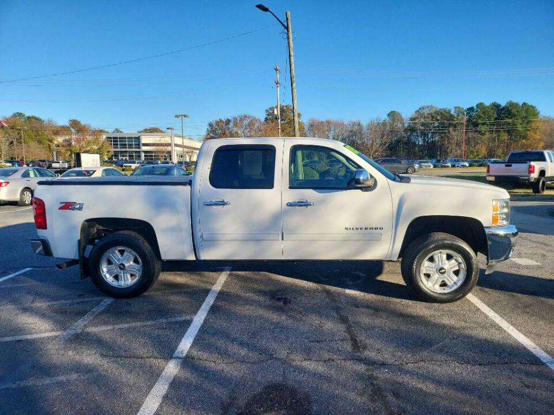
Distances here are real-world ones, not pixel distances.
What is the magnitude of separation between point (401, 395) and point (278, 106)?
32255 millimetres

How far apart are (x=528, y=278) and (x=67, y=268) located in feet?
23.8

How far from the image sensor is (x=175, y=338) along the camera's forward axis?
3.66 m

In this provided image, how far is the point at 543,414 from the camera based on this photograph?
2500 millimetres

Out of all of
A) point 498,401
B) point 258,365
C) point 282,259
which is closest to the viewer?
point 498,401

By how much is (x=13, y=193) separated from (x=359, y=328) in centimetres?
1555

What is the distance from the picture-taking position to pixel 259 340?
3.58 metres

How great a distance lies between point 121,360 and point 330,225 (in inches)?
101

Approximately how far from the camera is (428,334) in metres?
3.69

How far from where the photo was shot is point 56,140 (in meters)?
64.4

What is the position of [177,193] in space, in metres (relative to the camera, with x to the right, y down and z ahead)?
(-1.19, -0.16, 4.43)

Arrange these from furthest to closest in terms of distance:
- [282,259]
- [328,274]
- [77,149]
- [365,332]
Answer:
[77,149]
[328,274]
[282,259]
[365,332]

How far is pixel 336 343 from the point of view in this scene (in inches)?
139

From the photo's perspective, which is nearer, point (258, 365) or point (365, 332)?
point (258, 365)

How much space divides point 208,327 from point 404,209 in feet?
8.43

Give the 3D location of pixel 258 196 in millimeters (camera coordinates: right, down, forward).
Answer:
(-215, -126, 4379)

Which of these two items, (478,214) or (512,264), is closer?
(478,214)

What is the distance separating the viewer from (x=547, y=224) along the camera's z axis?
31.8 ft

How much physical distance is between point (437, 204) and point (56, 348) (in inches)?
168

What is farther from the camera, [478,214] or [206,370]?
[478,214]

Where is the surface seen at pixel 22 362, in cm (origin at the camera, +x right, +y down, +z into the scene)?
(-224, 137, 326)

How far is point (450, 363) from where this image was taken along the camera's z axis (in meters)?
3.17

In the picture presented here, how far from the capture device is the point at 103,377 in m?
3.03
